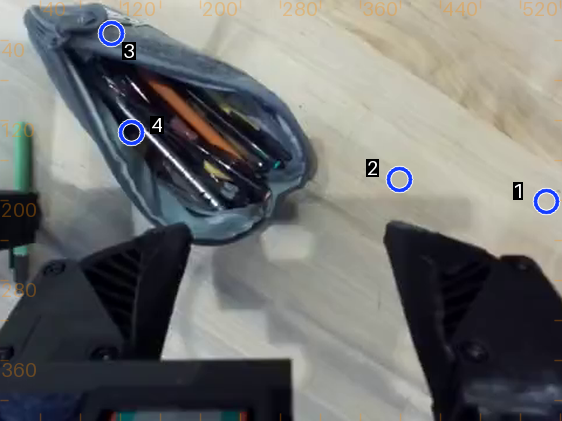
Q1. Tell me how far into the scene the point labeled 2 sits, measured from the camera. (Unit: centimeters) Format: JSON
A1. {"estimate_cm": 36.5}

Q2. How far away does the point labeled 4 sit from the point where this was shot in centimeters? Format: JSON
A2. {"estimate_cm": 33.8}

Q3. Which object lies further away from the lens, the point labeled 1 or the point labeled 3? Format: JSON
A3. {"estimate": "point labeled 1"}

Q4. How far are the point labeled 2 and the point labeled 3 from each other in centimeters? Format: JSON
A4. {"estimate_cm": 24.5}

